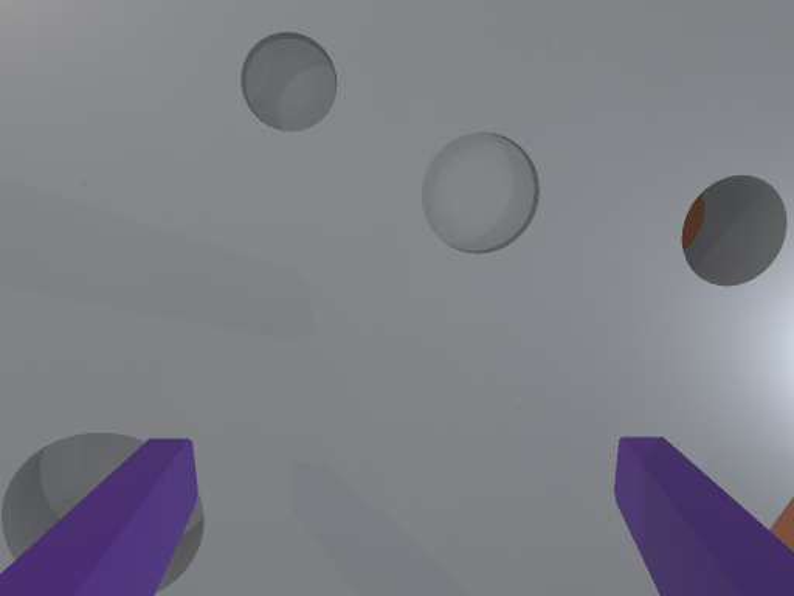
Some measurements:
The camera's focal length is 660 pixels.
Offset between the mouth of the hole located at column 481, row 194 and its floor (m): 0.003
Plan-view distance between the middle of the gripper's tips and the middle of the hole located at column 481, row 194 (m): 0.045
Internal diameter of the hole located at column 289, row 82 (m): 0.017
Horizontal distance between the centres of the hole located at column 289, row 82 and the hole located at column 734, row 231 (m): 0.095
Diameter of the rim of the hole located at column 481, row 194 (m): 0.023
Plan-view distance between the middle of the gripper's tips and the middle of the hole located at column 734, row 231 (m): 0.080
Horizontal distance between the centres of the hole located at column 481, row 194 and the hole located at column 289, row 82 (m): 0.042
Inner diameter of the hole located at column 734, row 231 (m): 0.023
